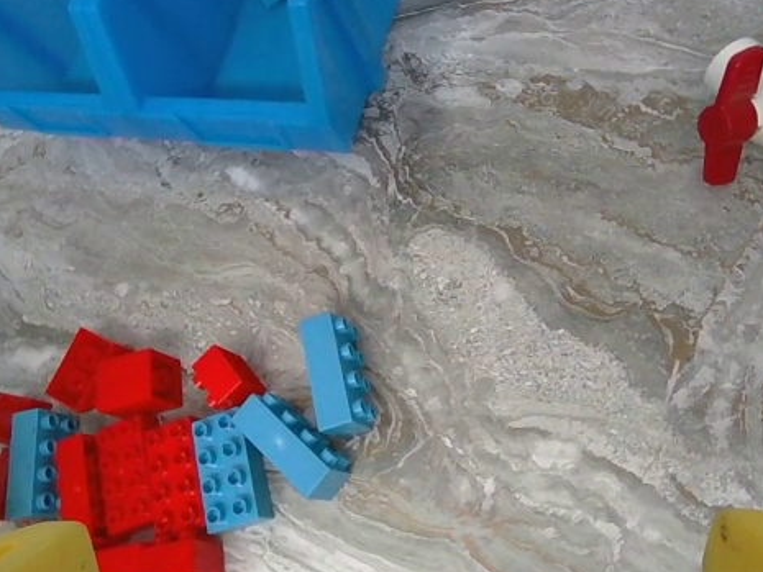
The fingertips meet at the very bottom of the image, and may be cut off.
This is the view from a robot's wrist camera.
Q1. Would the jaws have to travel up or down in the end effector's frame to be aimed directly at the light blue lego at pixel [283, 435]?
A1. down

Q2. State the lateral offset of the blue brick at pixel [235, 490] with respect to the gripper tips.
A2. left by 8.6 centimetres

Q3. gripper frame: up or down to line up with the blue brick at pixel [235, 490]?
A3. down

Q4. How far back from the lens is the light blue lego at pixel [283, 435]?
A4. 33.7 centimetres

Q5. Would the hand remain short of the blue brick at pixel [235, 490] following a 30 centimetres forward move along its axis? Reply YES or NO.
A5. NO

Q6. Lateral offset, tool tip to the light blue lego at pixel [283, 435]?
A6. left by 5.8 centimetres

